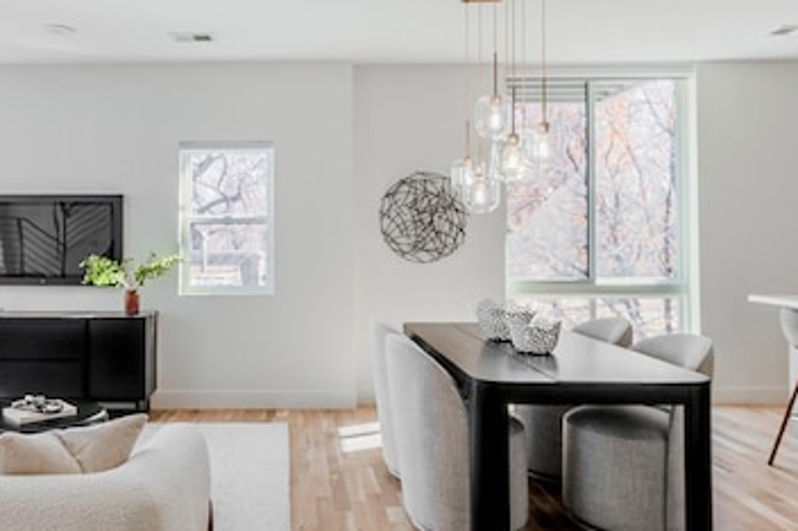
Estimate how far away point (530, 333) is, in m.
3.08
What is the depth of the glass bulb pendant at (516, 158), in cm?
312.7
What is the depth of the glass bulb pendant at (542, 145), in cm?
314.0
